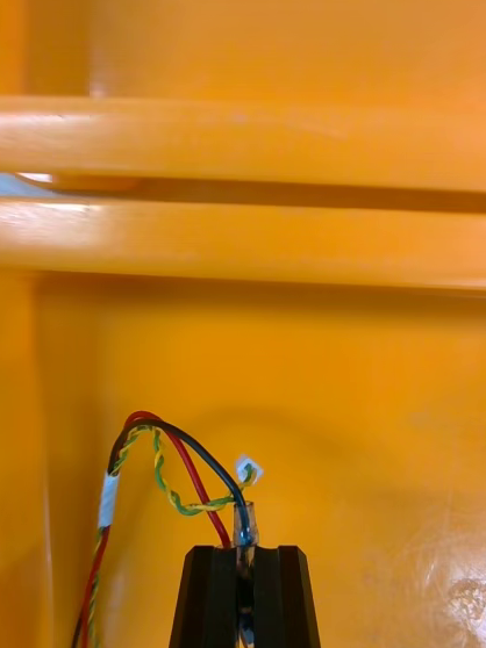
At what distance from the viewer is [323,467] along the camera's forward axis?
0.167 meters

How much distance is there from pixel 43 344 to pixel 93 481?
0.056 m

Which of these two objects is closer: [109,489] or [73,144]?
[73,144]

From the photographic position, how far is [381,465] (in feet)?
0.543

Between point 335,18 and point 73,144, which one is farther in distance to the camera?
point 335,18

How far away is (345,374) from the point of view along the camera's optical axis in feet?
0.532

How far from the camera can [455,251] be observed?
0.091 metres

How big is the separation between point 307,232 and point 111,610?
0.176 metres

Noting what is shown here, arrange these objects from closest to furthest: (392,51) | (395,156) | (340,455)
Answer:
1. (395,156)
2. (392,51)
3. (340,455)

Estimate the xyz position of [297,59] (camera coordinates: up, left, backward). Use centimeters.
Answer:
(8.5, -1.7, -14.9)

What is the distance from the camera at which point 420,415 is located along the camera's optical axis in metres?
0.162

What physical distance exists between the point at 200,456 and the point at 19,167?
0.109 m

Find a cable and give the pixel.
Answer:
(188,461)

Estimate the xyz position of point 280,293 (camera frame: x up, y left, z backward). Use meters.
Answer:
(0.011, -0.013, -0.160)

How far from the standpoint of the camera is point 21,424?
163mm

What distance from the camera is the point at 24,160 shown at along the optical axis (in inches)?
3.84

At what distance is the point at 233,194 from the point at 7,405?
0.369 ft

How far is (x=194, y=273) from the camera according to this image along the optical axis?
97 millimetres
